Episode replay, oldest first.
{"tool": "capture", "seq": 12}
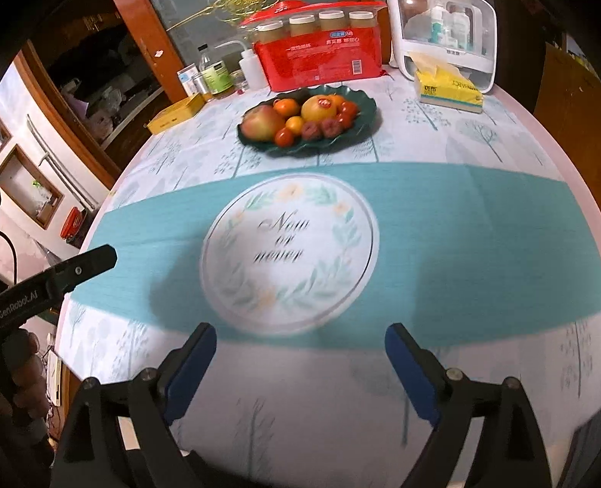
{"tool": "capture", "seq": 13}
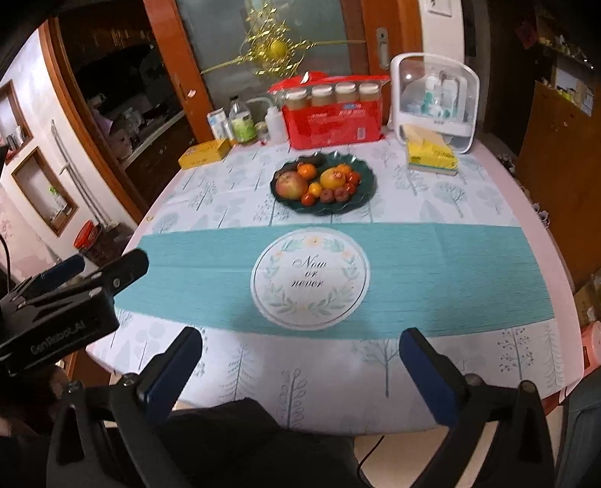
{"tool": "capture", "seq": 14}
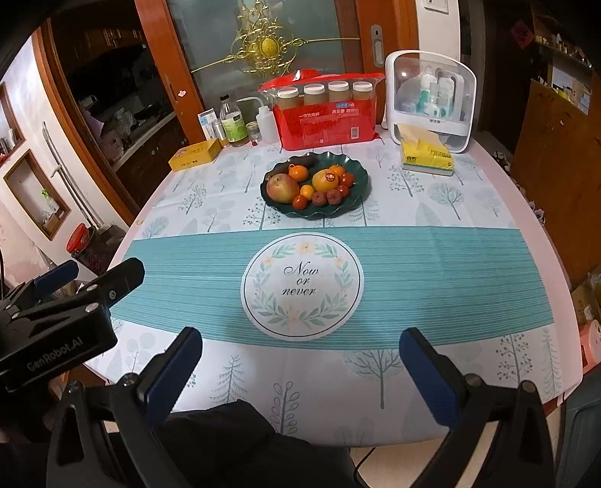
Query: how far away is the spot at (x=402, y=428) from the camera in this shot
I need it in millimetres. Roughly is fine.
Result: 211
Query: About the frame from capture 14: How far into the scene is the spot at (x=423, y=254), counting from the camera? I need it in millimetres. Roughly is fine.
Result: 376
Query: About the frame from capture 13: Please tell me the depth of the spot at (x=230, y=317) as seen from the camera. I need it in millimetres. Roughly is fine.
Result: 369
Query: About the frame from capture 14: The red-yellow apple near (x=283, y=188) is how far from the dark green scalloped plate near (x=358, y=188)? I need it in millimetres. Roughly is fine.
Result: 163
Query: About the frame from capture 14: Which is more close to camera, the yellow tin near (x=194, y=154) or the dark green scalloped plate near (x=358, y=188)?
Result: dark green scalloped plate
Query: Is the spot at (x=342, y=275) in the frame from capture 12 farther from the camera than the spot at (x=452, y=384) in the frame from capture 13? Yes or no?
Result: yes
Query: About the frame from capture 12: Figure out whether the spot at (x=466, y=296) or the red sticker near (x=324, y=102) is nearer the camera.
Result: spot at (x=466, y=296)
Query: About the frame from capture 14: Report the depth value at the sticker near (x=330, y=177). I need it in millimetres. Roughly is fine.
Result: 466
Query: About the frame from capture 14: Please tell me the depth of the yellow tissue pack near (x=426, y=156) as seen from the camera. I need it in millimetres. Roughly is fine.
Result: 488
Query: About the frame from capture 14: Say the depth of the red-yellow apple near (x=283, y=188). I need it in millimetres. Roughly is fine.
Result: 463
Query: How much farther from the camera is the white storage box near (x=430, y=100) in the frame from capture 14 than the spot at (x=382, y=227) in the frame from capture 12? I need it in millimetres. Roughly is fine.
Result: 270
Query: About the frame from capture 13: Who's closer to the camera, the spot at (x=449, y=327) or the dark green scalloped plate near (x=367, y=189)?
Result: spot at (x=449, y=327)
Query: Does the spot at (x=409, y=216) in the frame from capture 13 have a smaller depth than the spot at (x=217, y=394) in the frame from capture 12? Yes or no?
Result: no
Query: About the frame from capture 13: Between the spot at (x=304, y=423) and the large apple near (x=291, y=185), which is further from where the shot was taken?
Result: large apple near (x=291, y=185)
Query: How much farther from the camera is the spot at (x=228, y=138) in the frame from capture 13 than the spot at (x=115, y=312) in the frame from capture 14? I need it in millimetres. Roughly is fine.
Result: 399
